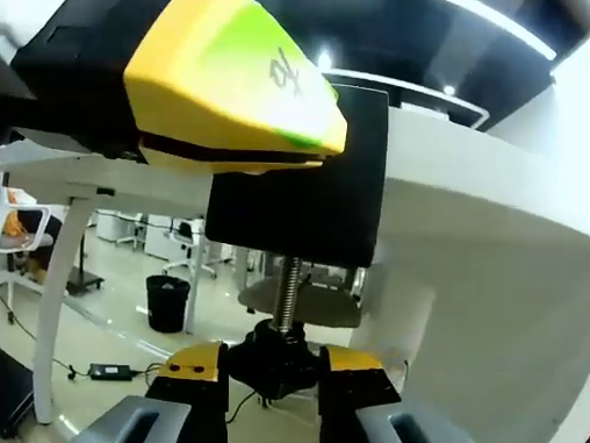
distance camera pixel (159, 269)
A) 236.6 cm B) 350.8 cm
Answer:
A) 236.6 cm
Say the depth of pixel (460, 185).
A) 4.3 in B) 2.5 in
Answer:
B) 2.5 in
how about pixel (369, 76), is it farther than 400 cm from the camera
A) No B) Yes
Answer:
A) No
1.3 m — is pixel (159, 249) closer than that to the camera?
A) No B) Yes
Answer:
A) No
